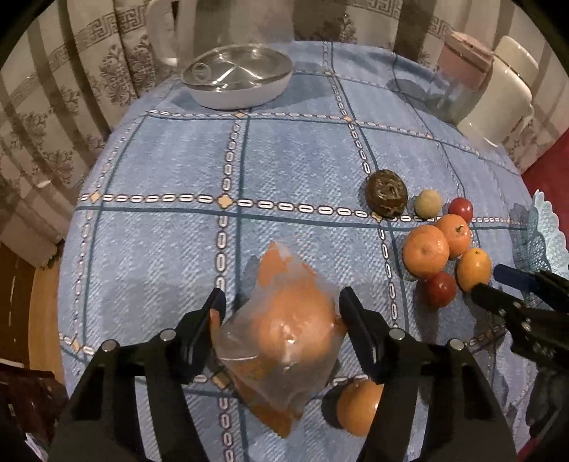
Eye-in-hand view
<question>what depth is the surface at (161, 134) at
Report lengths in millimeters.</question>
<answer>In this image, the depth of the surface at (161, 134) is roughly 191 mm.</answer>
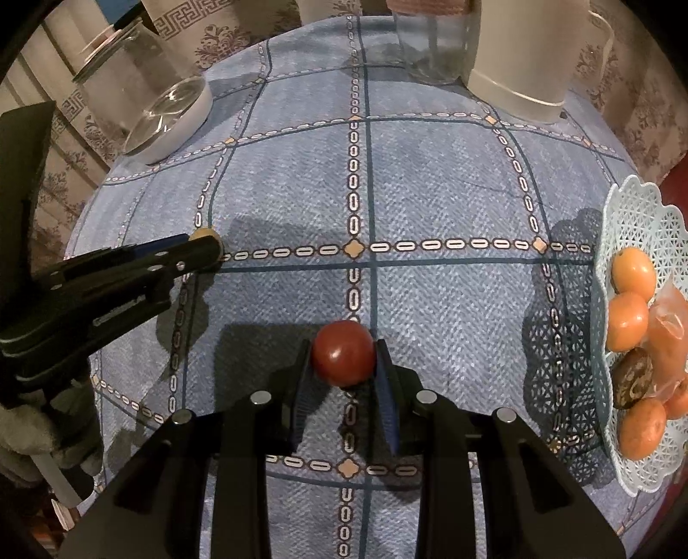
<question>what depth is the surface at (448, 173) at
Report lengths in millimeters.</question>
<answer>In this image, the depth of the surface at (448, 173) is roughly 165 mm.</answer>
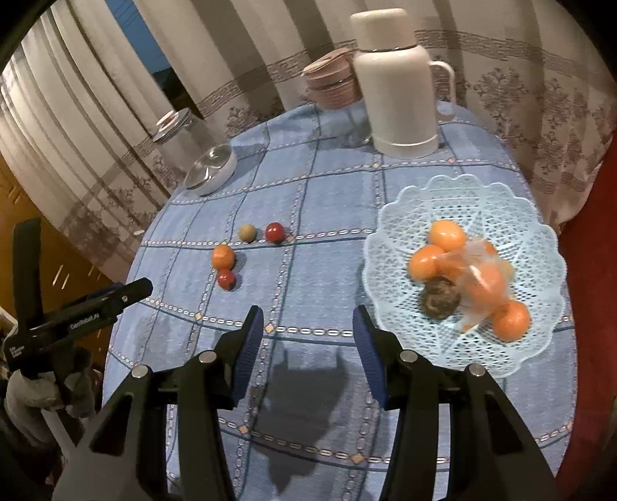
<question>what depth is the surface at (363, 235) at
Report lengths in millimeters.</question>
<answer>In this image, the depth of the surface at (363, 235) is roughly 295 mm.</answer>
